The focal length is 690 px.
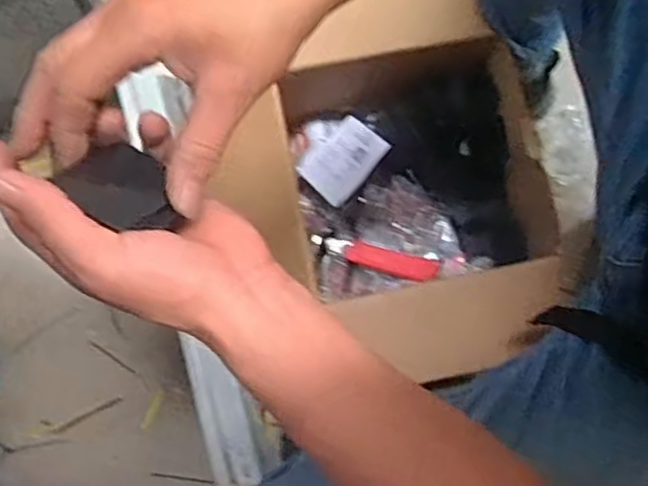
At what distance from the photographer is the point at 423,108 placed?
87.5cm

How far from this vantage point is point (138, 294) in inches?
12.81

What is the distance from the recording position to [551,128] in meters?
0.962

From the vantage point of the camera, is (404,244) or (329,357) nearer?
(329,357)

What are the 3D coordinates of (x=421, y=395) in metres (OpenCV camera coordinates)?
(0.053, 0.083, 0.376)

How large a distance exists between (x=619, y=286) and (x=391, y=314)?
0.255 m

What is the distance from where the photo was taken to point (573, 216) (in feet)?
3.082

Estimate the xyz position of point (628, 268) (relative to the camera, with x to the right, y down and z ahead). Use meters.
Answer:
(0.240, 0.020, 0.546)

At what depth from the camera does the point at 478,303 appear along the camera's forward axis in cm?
74.1

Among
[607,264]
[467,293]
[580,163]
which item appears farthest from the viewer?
[580,163]

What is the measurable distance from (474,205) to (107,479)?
57.9cm

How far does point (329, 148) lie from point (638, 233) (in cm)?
42.4

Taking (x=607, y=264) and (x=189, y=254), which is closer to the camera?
(x=189, y=254)

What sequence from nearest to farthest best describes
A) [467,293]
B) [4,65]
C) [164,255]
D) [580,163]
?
[164,255], [467,293], [4,65], [580,163]

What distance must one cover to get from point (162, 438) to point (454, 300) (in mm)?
414

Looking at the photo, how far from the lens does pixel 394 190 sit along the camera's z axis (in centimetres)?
90.5

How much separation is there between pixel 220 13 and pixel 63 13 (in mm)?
500

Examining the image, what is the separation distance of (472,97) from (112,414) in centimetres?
60.6

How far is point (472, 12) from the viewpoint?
77.3 cm

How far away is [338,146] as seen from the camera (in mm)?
878

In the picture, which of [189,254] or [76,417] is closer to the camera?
[189,254]

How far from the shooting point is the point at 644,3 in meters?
0.537

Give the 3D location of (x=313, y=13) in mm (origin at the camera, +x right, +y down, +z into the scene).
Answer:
(-5, -115, 349)
